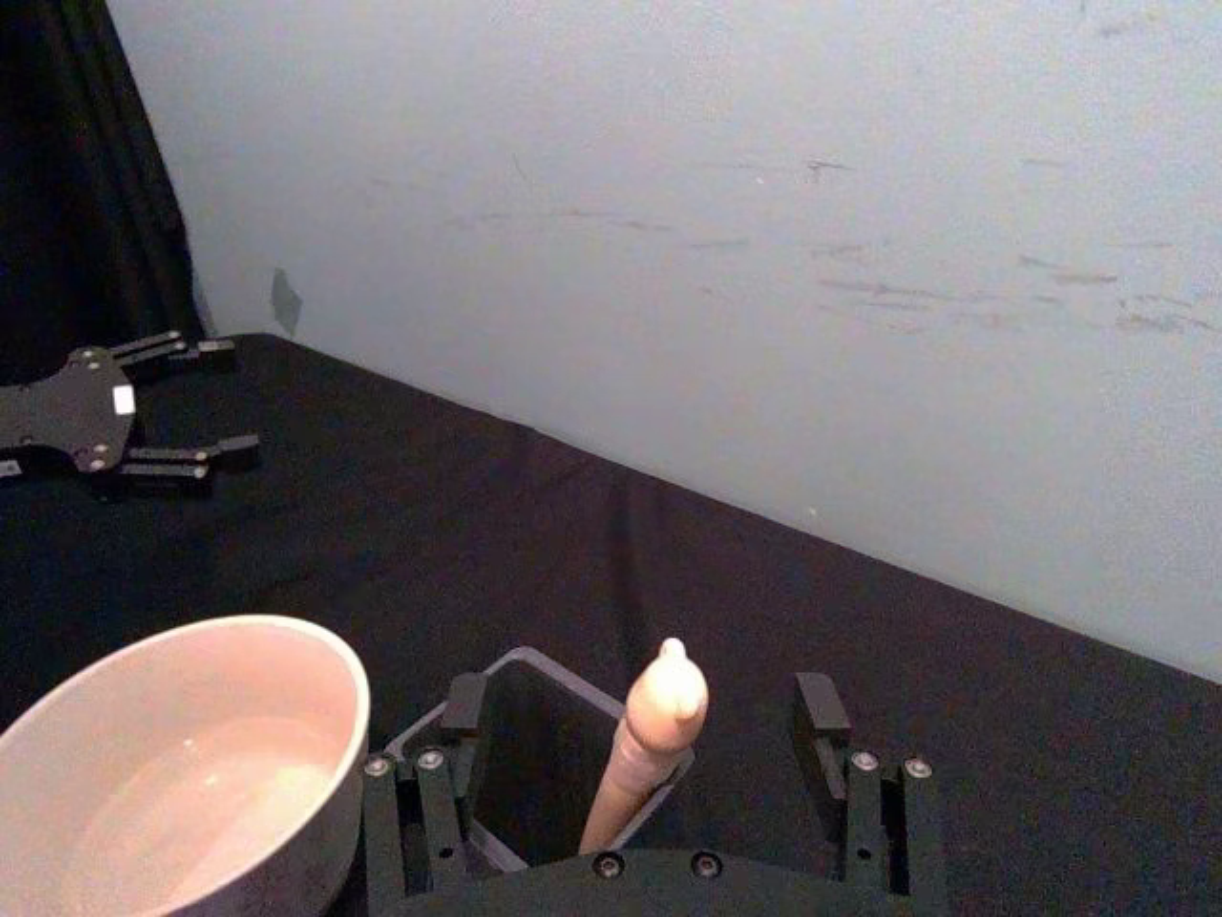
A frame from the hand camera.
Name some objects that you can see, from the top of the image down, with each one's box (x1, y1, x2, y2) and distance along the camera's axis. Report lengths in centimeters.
- black curtain: [0, 0, 200, 384]; 86.0 cm
- pink bowl: [0, 615, 370, 917]; 31.3 cm

